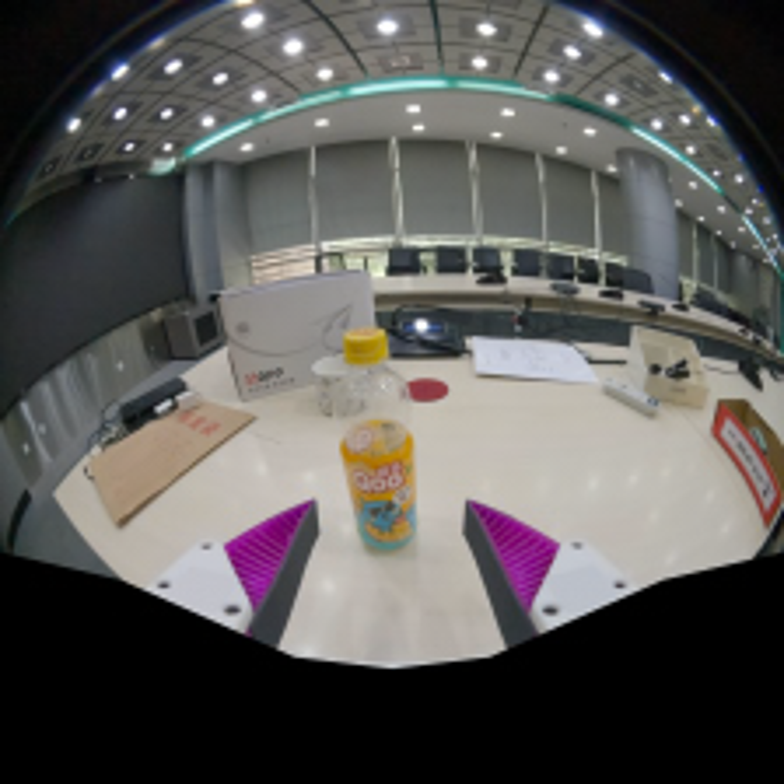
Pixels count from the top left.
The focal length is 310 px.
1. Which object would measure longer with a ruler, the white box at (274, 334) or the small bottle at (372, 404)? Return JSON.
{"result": "white box"}
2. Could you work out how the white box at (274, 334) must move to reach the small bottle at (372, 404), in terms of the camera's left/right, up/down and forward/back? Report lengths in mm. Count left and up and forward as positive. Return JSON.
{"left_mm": -215, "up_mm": -119, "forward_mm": -351}
